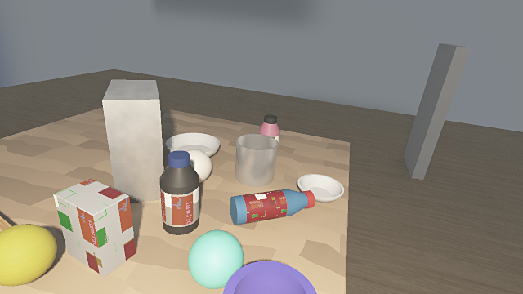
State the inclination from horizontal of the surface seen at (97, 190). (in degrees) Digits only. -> 0
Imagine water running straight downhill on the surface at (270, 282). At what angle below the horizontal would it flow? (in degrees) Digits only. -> 90
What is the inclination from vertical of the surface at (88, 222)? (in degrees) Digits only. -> 0
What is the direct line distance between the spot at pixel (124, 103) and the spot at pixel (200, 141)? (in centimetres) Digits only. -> 31
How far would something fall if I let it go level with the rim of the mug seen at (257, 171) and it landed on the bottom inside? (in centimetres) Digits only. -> 8
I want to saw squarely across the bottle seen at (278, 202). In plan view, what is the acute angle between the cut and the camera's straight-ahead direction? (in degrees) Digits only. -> 21
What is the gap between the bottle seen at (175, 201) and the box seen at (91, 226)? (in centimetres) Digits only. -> 5
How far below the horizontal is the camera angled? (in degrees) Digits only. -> 24
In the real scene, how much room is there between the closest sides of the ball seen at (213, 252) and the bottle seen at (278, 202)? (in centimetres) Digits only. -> 6
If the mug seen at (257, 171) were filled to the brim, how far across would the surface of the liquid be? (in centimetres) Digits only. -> 8
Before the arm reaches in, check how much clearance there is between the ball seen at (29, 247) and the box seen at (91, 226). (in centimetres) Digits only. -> 1
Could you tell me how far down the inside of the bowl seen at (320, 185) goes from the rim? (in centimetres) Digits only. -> 2
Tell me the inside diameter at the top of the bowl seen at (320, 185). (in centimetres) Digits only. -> 8
